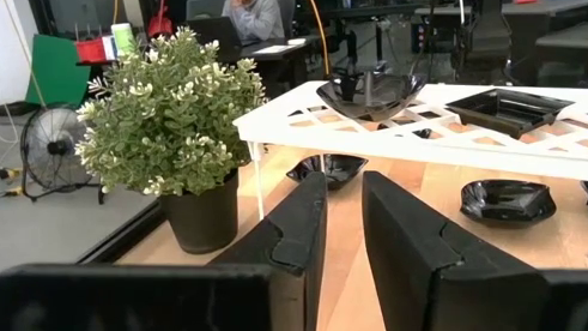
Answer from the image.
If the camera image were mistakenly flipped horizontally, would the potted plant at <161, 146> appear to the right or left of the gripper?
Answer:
Right.
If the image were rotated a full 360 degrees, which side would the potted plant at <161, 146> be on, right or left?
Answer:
Left.
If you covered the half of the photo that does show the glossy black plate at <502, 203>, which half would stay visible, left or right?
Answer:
Left.
